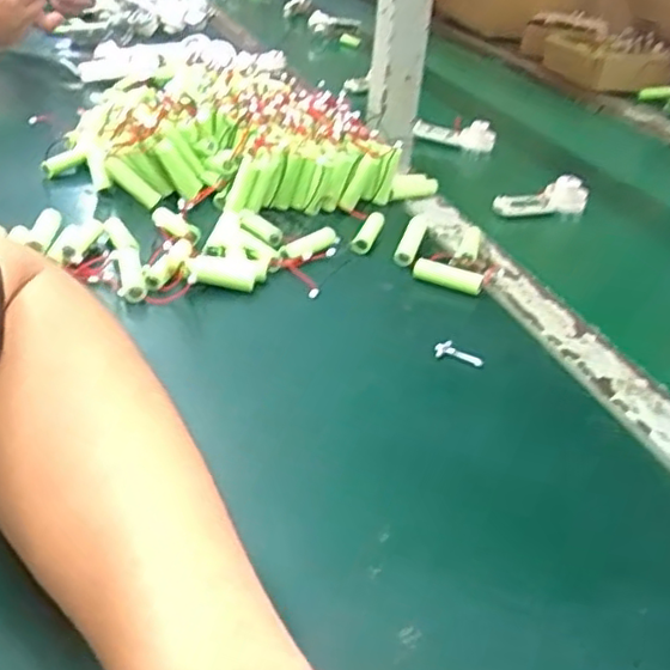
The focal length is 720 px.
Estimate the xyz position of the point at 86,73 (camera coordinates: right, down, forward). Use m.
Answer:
(-0.309, -0.325, 0.908)

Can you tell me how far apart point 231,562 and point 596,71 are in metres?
1.231

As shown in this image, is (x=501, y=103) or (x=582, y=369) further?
(x=501, y=103)

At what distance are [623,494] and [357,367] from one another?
0.164 meters

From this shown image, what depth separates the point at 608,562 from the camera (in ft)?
1.071

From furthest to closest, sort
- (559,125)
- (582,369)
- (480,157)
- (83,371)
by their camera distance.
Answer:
(559,125) → (480,157) → (582,369) → (83,371)

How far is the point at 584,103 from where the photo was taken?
3.612 ft

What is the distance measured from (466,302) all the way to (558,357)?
8.2cm

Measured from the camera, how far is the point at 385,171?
62.4 centimetres

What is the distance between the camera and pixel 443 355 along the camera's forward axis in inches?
17.70

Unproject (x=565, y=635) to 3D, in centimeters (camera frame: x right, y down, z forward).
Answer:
(9.4, 12.3, 29.2)

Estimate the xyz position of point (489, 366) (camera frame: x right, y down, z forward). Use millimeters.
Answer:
(96, 20, 444)

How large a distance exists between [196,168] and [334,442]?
0.337m

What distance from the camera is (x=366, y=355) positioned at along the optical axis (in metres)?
0.447

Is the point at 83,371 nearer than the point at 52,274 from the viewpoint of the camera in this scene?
Yes

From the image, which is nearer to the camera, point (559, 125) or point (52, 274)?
point (52, 274)

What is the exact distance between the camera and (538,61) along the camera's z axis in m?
1.370

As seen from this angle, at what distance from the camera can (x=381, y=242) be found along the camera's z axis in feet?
1.919

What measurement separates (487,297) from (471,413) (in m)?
0.140

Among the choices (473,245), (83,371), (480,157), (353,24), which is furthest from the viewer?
(353,24)

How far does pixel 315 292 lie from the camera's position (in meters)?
0.496

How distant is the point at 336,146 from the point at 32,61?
65.6cm

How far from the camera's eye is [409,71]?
0.691 m
